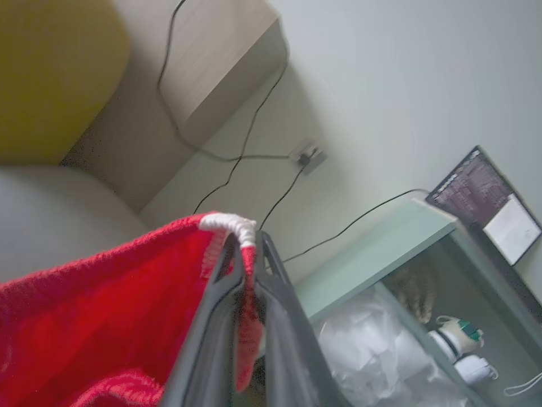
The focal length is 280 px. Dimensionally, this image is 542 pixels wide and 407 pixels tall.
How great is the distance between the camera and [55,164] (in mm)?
536

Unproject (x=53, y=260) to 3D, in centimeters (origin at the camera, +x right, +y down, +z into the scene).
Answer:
(-33.2, 8.8, 39.2)

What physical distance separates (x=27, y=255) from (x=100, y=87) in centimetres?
30.9

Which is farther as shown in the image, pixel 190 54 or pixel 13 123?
pixel 190 54

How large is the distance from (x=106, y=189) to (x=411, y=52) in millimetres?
947

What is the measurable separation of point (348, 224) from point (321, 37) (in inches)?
24.00

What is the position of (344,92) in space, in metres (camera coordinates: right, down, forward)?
(0.227, -0.347, 0.882)

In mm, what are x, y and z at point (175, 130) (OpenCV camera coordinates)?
(-225, -171, 632)

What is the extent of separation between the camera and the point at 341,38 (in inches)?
33.37

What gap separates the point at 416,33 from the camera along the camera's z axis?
0.84m

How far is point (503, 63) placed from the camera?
0.84 meters

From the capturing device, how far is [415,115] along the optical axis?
886 millimetres

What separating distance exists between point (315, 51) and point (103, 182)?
0.72m

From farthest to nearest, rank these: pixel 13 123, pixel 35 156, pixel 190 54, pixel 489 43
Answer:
pixel 489 43 > pixel 190 54 > pixel 35 156 > pixel 13 123

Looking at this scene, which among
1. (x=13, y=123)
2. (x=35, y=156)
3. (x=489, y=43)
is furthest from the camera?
(x=489, y=43)

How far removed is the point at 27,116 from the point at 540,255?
4.669 feet

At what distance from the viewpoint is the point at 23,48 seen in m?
0.35

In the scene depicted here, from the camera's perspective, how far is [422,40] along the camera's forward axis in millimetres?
837

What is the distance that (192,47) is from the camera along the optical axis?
60.5 centimetres

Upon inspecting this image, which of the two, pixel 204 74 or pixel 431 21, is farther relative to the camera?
pixel 431 21

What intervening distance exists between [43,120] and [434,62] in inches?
39.83

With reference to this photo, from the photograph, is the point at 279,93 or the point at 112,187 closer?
the point at 112,187

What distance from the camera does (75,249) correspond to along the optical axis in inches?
17.26
